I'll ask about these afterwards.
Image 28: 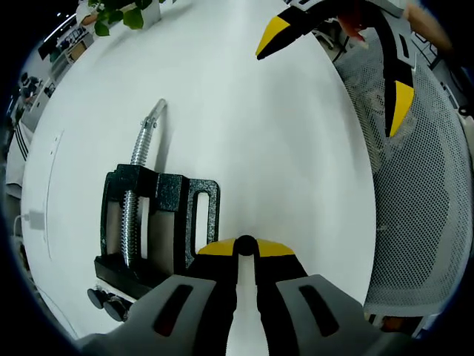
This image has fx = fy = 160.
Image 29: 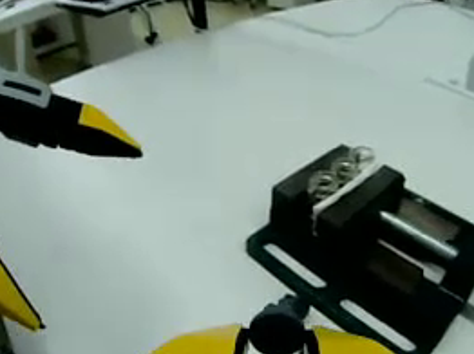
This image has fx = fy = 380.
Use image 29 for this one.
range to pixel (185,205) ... 0.325 metres
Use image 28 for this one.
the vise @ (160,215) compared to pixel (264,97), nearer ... The vise @ (160,215)
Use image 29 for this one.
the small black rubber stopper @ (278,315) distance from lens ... 0.119 metres
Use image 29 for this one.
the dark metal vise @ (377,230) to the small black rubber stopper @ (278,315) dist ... 0.149 metres
